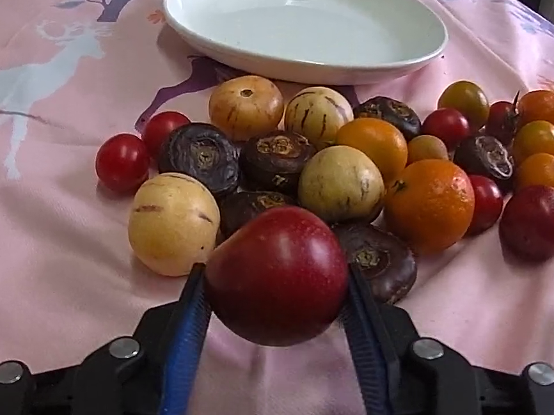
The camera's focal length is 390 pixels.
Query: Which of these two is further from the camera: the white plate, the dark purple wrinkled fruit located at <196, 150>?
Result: The white plate sits farther back.
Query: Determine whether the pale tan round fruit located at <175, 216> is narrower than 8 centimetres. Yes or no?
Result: yes
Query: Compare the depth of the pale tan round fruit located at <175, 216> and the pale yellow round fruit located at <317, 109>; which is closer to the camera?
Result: It looks like the pale tan round fruit is nearer.
